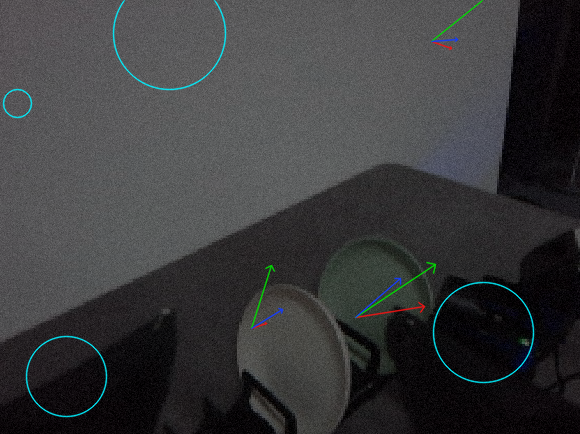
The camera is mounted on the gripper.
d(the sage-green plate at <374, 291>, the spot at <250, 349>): 20.1 centimeters
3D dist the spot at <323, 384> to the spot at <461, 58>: 111.2 centimeters
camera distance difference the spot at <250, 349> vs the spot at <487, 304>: 23.1 centimeters
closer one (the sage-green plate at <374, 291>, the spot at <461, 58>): The sage-green plate at <374, 291>
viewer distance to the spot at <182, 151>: 91.3 centimeters
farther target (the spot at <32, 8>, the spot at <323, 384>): The spot at <32, 8>
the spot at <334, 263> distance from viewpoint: 72.5 centimeters
